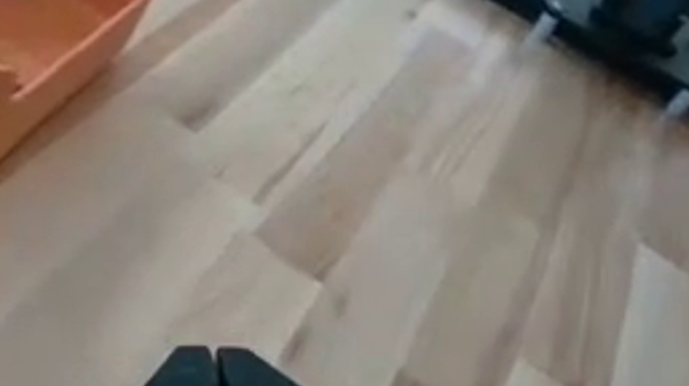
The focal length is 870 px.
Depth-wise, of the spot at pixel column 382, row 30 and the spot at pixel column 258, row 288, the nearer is the spot at pixel column 258, row 288.
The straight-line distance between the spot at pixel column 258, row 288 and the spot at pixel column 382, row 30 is 267 mm.
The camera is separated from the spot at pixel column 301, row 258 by 392 mm.
